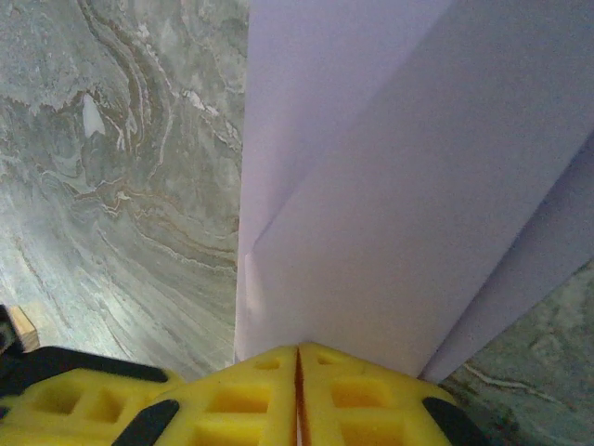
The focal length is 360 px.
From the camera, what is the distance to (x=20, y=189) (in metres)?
0.259

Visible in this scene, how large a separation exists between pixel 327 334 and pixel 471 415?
3.4 cm

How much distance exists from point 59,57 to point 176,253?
0.371 feet

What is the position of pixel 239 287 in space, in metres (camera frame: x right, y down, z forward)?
(-0.017, 0.019, 0.107)

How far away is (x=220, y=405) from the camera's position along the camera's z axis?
68 millimetres

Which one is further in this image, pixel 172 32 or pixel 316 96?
pixel 172 32

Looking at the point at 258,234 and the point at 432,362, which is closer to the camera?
the point at 432,362

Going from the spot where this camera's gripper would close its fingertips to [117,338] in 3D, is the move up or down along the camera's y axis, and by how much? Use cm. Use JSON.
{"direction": "down", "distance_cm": 2.5}

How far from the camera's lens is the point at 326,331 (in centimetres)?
8.7

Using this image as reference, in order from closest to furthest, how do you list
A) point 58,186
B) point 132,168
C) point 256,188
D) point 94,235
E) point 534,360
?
point 534,360
point 256,188
point 132,168
point 94,235
point 58,186

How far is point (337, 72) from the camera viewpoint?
71mm

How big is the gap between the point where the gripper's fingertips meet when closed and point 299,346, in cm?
0.8

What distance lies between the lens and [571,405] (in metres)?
0.056

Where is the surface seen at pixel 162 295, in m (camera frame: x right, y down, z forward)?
(-0.053, 0.028, 0.142)

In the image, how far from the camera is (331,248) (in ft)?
0.265

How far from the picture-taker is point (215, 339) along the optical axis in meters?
0.123

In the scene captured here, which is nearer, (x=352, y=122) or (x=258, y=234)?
(x=352, y=122)

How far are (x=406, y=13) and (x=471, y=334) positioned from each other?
56 mm

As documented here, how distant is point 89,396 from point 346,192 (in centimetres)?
8.7

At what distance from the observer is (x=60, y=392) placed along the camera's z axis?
0.317 feet

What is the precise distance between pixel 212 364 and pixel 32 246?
22.5 cm

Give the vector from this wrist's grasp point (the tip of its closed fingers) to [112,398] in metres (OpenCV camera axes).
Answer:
(-0.053, 0.013, 0.007)

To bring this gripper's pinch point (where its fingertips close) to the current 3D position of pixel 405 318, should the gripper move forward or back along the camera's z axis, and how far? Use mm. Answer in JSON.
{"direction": "back", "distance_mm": 21}

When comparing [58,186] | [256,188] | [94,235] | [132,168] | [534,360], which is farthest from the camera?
[58,186]

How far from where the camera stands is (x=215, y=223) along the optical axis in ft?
0.357

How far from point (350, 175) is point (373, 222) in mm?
11

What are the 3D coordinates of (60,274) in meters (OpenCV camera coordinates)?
(-0.155, 0.033, 0.235)
